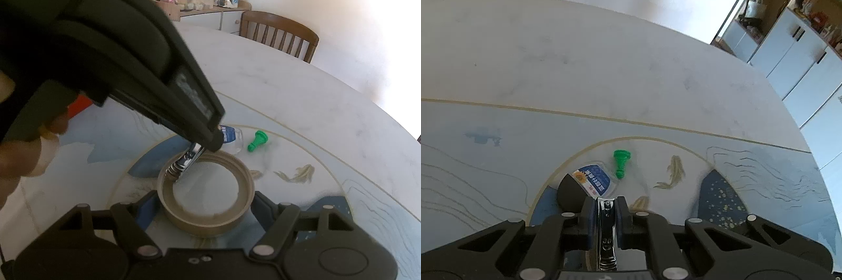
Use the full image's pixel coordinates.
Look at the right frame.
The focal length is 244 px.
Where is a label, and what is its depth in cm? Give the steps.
Position in the image: (594, 180)
Opposite edges: (582, 166), (606, 193)
Size in the image = sqrt((606 - 582)^2 + (193 - 166)^2) = 36 px
Physical size ≈ 2.9 cm
Distance from the camera = focal length * physical size / size in the image = 244 * 2.9 / 36 = 19.7 cm
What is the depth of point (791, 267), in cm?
4.9
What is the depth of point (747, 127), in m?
0.345
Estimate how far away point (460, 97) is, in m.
0.220
